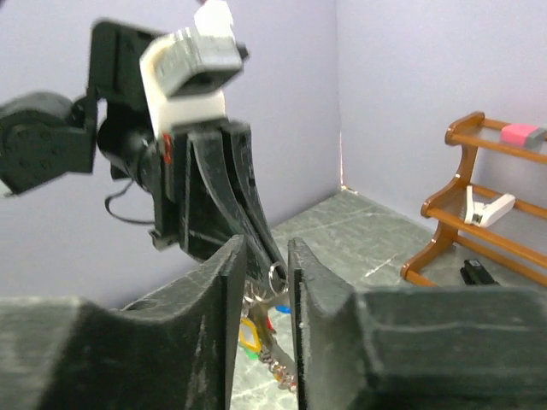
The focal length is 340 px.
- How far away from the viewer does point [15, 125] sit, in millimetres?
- Approx. 241 mm
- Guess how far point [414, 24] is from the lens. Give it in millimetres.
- Approx. 663 mm
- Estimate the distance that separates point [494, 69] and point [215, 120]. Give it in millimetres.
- Approx. 562 mm
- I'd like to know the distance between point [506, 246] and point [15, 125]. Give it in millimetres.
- Approx. 624 mm
